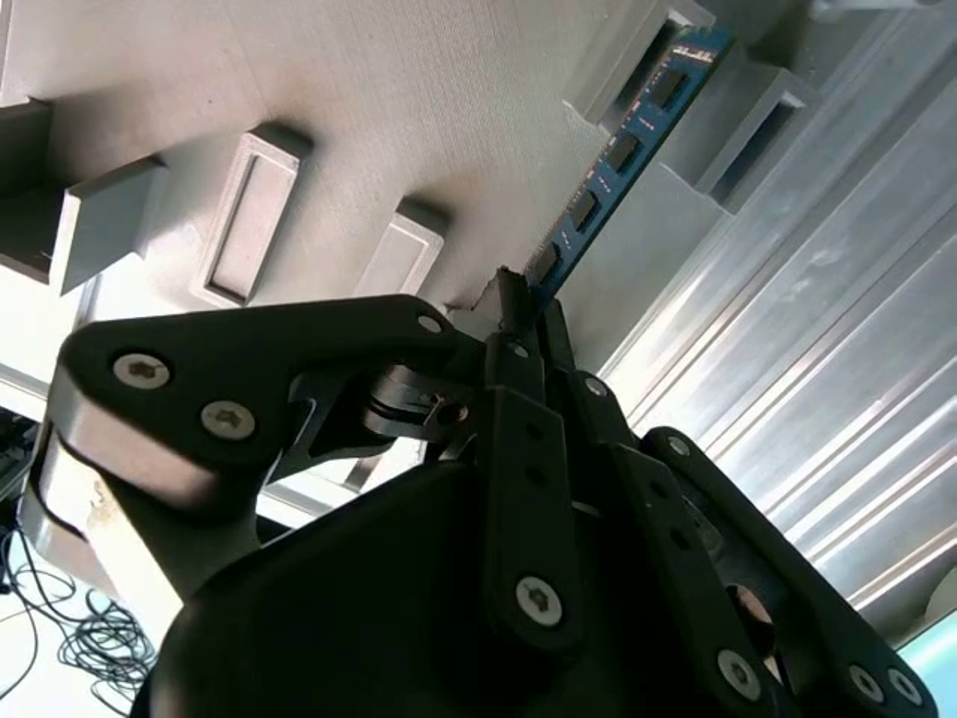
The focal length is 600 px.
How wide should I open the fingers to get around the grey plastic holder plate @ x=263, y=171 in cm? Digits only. 2
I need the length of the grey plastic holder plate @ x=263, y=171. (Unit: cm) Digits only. 6
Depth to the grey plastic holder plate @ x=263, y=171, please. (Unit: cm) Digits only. 17
